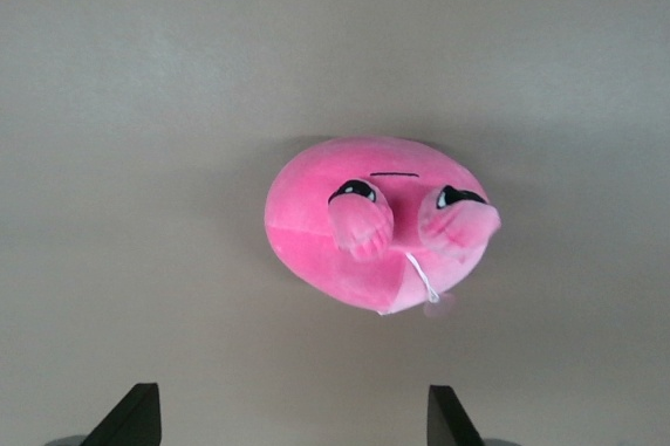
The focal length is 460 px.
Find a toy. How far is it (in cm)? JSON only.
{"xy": [382, 223], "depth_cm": 26.7}
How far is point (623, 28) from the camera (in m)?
0.408
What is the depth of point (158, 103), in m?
0.420
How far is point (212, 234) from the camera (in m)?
0.457
